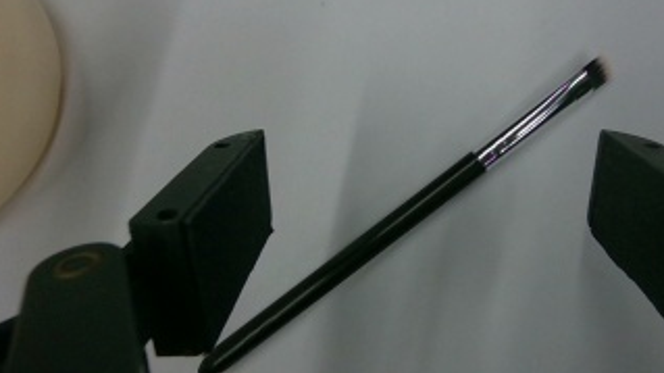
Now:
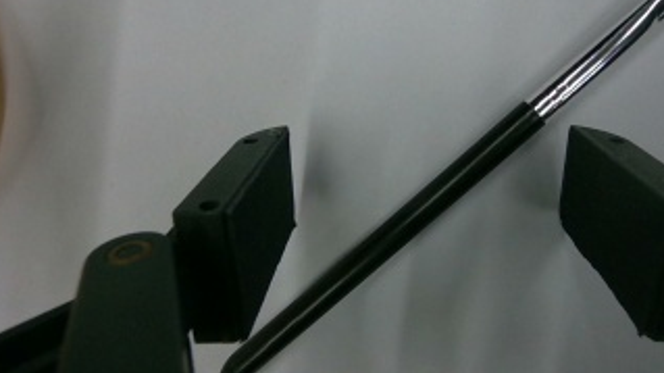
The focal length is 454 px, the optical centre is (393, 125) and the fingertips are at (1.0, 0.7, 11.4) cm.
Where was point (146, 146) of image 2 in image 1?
[167, 166]
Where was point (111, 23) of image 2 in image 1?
[155, 67]
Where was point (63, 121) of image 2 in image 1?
[103, 140]
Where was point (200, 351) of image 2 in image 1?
[160, 364]
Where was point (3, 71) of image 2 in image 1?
[64, 97]
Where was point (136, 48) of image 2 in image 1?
[172, 88]
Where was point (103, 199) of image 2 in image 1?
[124, 205]
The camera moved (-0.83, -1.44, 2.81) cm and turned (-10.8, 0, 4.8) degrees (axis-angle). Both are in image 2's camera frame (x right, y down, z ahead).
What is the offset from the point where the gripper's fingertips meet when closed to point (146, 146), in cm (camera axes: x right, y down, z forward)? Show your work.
Match in image 1: (167, 166)
Lens distortion: small
Without the rotation = (167, 166) rotated by (10.8, 0, -4.8) degrees = (168, 99)
Disparity in y = 99 - 146 = -47 px
Pixels from centre = 99 - 125 = -26 px
Depth = (focal length × move down - pixels from centre × move ahead) / disparity = (454 × (-1.44) - (-26) × 2.81) / (-47) = (-653.76 - (-73.06)) / (-47) = -580.7 / (-47) = 12.4 cm
Right of the camera = (x - centre x) × depth / focal length = (146 - 393) × 12.4 / 454 = -6.7 cm
Down from the camera = (y - centre y) × depth / focal length = (146 - 125) × 12.4 / 454 = 0.6 cm
From the fingertips = (right, down, depth) - fingertips = (-6.7, 0.6, 12.4) - (1.0, 0.7, 11.4) = (-7.7, -0.1, 1.0) cm
Is that point where the fingertips would close? no
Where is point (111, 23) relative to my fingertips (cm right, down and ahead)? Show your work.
Match in image 1: (155, 67)
Lens distortion: small
Without the rotation = (155, 67) rotated by (10.8, 0, -4.8) degrees = (138, -2)
Disparity in x = 138 - 111 = 27 px
Pixels from centre = 138 - 393 = -255 px
Depth = (focal length × move right - pixels from centre × move ahead) / disparity = (454 × (-0.83) - (-255) × 2.81) / 27 = (-376.82 - (-716.55)) / 27 = 339.73 / 27 = 12.6 cm
Right of the camera = (x - centre x) × depth / focal length = (111 - 393) × 12.6 / 454 = -7.8 cm
Down from the camera = (y - centre y) × depth / focal length = (23 - 125) × 12.6 / 454 = -2.8 cm
From the fingertips = (right, down, depth) - fingertips = (-7.8, -2.8, 12.6) - (1.0, 0.7, 11.4) = (-8.8, -3.5, 1.2) cm
Is that point where the fingertips would close? no
